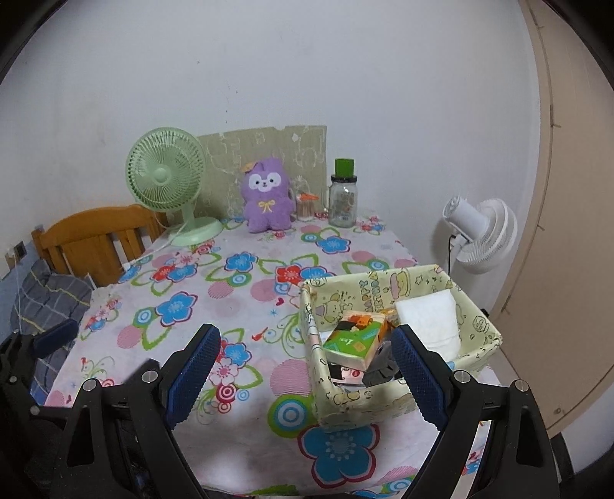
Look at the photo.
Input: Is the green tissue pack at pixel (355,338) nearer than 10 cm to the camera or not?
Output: no
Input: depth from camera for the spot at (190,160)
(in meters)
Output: 0.465 m
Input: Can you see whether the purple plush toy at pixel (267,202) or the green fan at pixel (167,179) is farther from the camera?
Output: the purple plush toy
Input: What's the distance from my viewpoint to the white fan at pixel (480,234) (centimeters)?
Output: 63.6 cm
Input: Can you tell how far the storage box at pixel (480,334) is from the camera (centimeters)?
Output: 20.7 cm
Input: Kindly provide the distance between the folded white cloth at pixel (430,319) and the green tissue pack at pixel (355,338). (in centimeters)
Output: 8.5 cm
